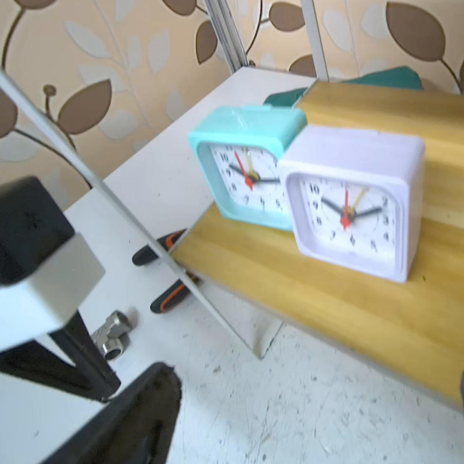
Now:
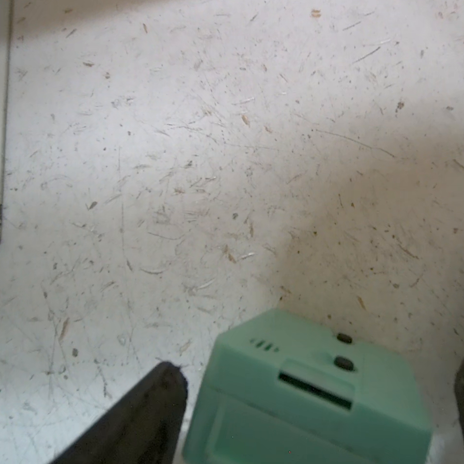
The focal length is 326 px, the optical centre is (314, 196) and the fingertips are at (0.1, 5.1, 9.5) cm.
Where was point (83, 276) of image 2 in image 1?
[290, 416]
